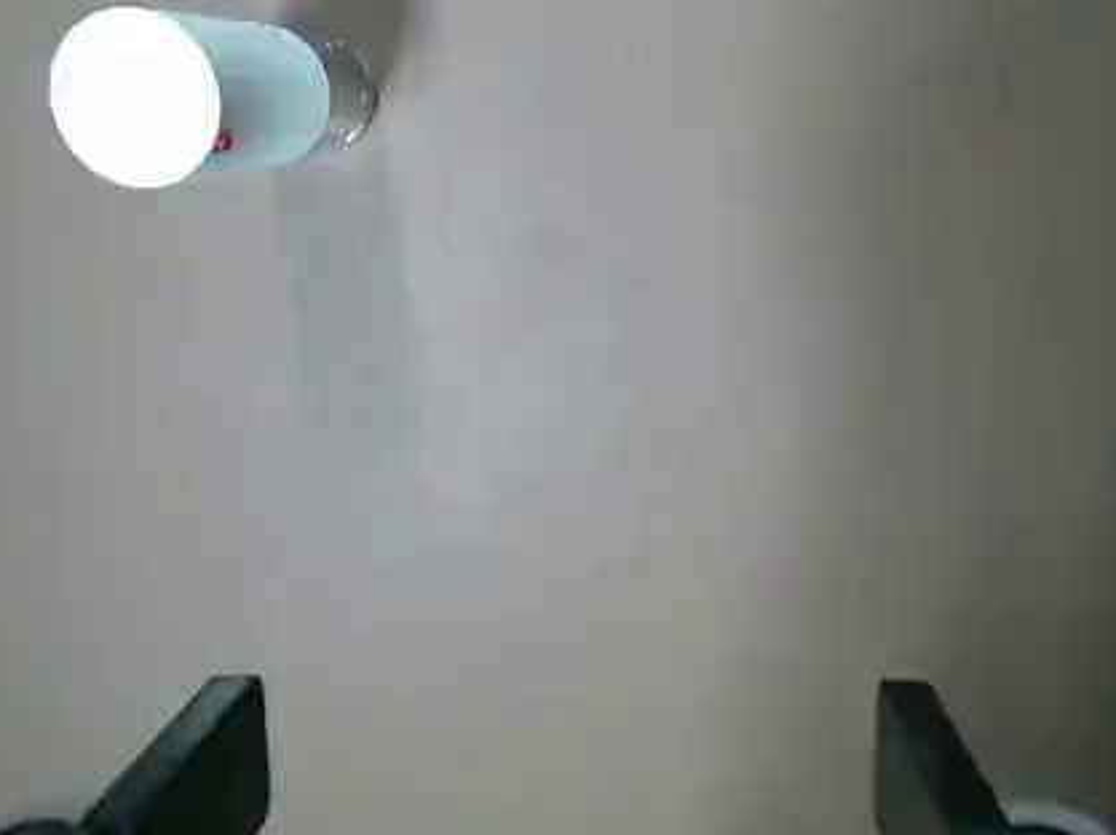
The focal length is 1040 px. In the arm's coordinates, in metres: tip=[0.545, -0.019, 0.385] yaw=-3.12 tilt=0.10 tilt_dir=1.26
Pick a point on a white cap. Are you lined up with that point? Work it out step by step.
White cap: pixel (137, 108)
Going straight down, the gripper lands at: (655, 288)
Gap right in the picture ~ -0.169 m
Gap up in the picture ~ 0.091 m
Picture right, in the arm's axes = (cos(yaw), sin(yaw)) = (cos(-3.12), sin(-3.12)) = (-1.000, -0.022)
Picture up, in the arm's axes = (-sin(yaw), cos(yaw)) = (0.022, -1.000)
Move = gap right * picture right + gap up * picture up = -0.169 * (-1.000, -0.022) + 0.091 * (0.022, -1.000) = (0.171, -0.087) m
New position = tip + move = (0.545, -0.019) + (0.171, -0.087) = (0.716, -0.106) m
Distance to move = sqrt(0.171**2 + (-0.087)**2) = 0.192 m
Lined up (within 0.02 m)? 0.192 >= 0.02, so no
